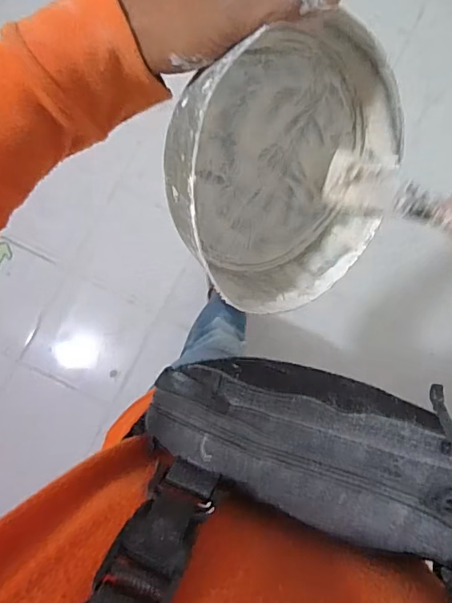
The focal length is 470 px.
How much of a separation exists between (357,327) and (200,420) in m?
1.366

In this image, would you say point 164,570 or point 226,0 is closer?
point 164,570

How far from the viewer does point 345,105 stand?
1.082 ft

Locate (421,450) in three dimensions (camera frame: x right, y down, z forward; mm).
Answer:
(116, 88, 274)

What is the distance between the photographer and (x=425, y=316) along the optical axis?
139.2 centimetres

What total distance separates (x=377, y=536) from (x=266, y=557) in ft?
0.212

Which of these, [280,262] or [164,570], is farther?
[280,262]

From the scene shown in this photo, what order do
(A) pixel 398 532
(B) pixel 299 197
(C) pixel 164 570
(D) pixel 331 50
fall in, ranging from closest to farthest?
(C) pixel 164 570 → (A) pixel 398 532 → (D) pixel 331 50 → (B) pixel 299 197

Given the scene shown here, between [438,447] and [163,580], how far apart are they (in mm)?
173

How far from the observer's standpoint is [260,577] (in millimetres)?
228

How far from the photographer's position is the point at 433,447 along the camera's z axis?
0.900ft

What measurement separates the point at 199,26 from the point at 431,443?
10.30 inches

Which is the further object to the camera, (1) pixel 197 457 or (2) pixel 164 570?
(1) pixel 197 457

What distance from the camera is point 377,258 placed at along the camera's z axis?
4.813 ft

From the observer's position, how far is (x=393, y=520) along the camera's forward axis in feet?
0.844

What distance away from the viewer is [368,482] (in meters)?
0.262

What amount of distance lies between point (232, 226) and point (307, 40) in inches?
4.93

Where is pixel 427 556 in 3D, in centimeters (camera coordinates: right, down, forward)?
(11.0, 13.8, 25.1)

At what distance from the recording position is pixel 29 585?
0.197 meters

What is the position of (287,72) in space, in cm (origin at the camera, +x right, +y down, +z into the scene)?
(3.9, -14.4, 29.6)

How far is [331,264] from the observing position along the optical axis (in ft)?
1.178

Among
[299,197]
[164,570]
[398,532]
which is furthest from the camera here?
[299,197]

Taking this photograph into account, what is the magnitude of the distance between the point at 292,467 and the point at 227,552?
0.054m
